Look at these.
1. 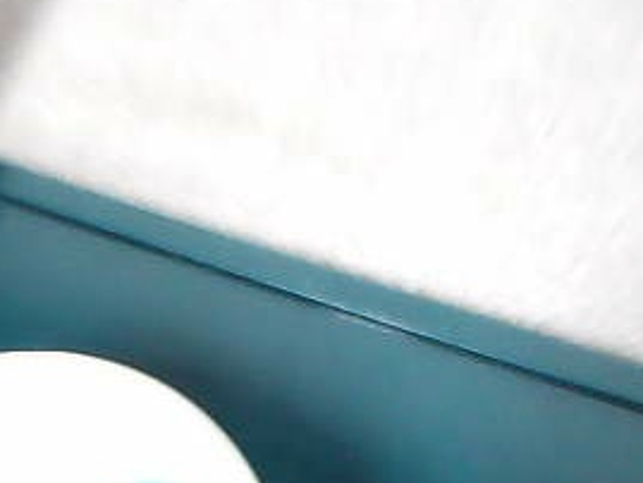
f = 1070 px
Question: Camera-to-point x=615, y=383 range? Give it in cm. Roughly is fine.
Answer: I'd say 28 centimeters.

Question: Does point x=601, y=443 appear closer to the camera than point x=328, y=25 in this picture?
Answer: yep

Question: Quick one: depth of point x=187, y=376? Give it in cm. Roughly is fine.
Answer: About 29 centimeters from the camera.

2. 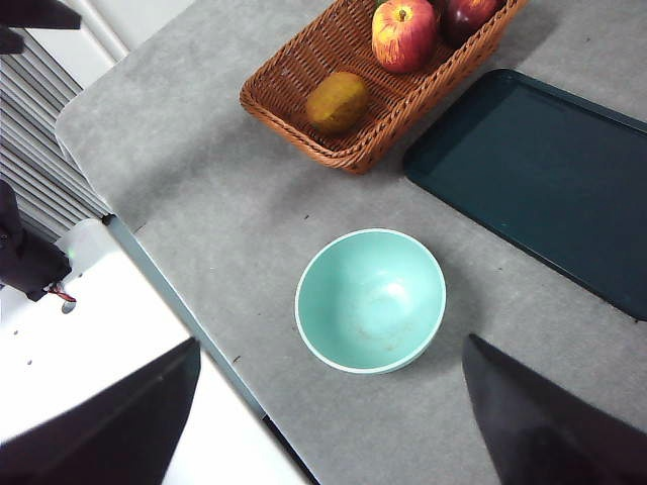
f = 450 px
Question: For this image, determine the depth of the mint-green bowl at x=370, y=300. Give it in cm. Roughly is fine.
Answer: 41 centimeters.

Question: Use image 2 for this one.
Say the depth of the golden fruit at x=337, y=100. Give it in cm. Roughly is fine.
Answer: 47 centimeters.

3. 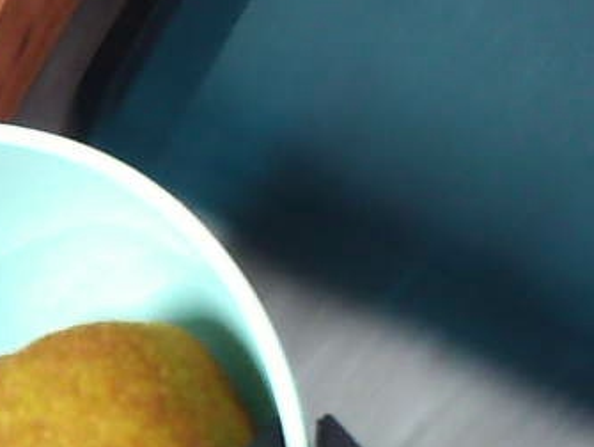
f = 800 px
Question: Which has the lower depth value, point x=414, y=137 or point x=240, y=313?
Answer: Looks like point x=240, y=313.

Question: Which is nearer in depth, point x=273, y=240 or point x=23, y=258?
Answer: Point x=23, y=258, it seems.

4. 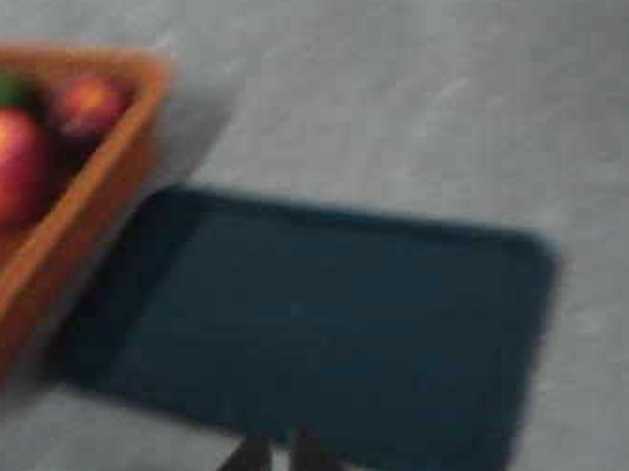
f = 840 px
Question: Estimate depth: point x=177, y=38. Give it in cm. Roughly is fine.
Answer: I'd estimate 70 centimeters.

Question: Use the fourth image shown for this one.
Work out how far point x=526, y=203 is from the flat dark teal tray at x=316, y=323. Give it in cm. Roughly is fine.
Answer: ~14 centimeters

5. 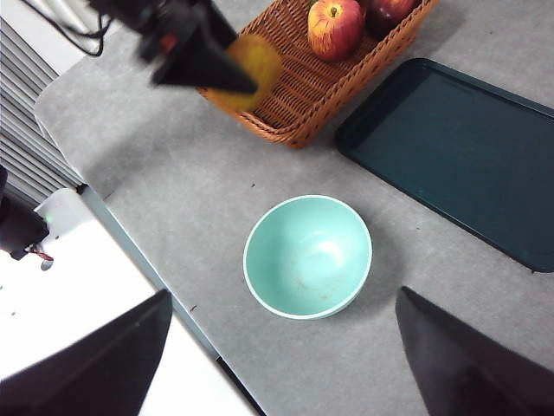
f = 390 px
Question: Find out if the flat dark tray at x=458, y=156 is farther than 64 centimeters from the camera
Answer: nope

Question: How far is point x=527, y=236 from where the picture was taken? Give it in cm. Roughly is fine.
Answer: The camera is 36 centimeters from point x=527, y=236.

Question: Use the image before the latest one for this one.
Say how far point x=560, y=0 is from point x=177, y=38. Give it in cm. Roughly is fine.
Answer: 30 centimeters

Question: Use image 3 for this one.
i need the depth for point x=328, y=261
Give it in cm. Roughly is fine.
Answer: Approximately 23 centimeters.

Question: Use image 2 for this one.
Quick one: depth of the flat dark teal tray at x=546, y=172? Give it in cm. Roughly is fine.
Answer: I'd say 42 centimeters.

